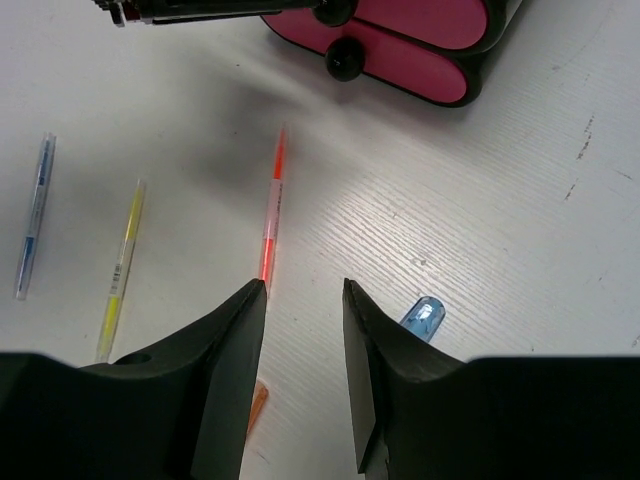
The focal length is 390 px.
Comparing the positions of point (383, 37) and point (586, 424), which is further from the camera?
point (383, 37)

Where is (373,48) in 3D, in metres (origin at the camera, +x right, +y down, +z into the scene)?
(0.038, -0.143, 0.282)

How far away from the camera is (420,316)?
0.27 metres

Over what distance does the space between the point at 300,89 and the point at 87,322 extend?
0.860 ft

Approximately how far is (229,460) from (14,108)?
1.458ft

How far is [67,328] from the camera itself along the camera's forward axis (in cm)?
32.0

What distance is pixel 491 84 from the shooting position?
0.995 feet

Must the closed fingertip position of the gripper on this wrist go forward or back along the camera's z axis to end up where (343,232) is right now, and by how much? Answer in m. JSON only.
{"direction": "forward", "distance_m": 0.149}

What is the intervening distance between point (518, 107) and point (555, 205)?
8.1 cm

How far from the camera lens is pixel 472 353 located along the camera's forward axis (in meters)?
0.26

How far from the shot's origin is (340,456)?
264mm

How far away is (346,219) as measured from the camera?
0.30 meters

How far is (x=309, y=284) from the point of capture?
29.4cm

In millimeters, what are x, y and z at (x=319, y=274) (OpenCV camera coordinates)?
(-1, 21, 294)

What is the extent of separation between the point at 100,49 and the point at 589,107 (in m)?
0.44

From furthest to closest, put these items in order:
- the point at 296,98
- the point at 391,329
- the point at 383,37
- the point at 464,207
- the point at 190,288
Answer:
1. the point at 296,98
2. the point at 190,288
3. the point at 464,207
4. the point at 383,37
5. the point at 391,329

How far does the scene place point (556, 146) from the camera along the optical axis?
285 millimetres

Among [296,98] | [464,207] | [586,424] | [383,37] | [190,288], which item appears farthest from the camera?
[296,98]

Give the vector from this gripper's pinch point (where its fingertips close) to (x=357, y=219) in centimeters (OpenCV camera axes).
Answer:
(3.4, -3.7, 14.9)

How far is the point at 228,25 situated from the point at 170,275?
235mm

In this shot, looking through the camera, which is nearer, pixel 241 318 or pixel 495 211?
pixel 241 318

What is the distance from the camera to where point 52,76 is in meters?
0.38

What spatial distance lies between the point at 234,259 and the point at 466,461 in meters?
0.28

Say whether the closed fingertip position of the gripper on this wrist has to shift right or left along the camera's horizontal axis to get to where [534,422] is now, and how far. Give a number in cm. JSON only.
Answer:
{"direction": "right", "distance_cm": 2.3}

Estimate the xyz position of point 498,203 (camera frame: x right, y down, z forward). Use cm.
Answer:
(12.9, -3.1, 28.3)

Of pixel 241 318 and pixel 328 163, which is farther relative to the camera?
pixel 328 163

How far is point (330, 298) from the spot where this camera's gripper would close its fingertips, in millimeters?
142
